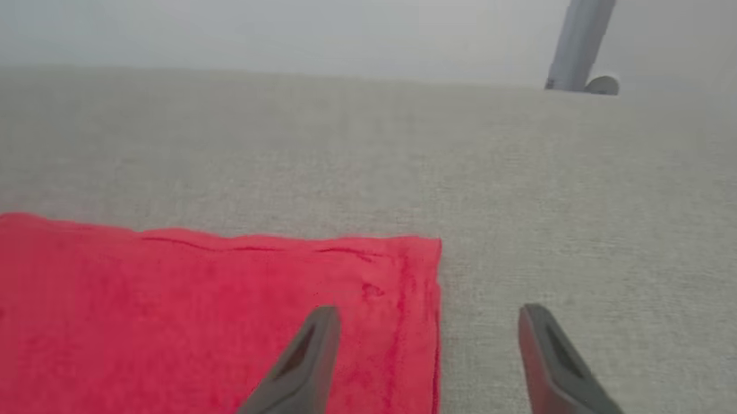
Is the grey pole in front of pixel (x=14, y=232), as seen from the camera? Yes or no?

no

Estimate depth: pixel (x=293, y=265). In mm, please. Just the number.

210

